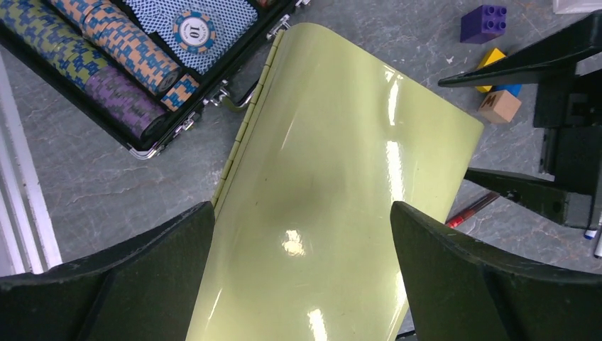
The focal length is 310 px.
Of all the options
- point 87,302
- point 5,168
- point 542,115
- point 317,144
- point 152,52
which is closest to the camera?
point 87,302

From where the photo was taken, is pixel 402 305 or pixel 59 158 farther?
pixel 59 158

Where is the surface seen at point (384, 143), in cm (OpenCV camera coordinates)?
(4.8, -1.7, 18.9)

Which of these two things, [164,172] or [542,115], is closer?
[542,115]

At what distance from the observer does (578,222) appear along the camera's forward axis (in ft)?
0.582

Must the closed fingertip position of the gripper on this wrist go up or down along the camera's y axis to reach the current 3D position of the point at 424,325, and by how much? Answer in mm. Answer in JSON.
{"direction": "down", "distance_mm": 37}

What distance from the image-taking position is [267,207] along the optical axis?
17.1cm

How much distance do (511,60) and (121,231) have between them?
407 millimetres

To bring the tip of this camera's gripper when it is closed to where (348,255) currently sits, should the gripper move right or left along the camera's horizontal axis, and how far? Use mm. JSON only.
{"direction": "right", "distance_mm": 29}

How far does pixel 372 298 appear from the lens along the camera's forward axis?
8.05 inches

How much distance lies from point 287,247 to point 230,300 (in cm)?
4.3

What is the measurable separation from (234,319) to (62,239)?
0.914 ft

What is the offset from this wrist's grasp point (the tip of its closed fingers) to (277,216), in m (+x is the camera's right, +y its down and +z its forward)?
(-0.014, 0.007, 0.024)

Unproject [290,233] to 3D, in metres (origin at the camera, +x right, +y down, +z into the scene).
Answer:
(-0.009, 0.036, 0.179)

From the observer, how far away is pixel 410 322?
417mm

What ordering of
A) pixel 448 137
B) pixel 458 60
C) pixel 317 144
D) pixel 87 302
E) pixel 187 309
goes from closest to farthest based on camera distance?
pixel 87 302, pixel 187 309, pixel 317 144, pixel 448 137, pixel 458 60

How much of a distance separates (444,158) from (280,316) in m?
0.147

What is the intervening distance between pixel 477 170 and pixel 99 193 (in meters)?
0.380

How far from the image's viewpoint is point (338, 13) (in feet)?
1.191

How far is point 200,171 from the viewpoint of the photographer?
1.159 feet

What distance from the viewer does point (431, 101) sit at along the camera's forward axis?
0.194 metres

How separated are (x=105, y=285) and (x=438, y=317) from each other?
0.310 feet

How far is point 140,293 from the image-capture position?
0.082 metres

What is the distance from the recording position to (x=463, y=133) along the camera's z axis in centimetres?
20.5

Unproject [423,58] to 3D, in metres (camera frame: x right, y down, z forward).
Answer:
(0.149, -0.143, 0.386)

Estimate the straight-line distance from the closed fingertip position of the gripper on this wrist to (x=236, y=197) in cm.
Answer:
4.2

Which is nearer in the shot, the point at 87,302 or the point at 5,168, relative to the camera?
the point at 87,302
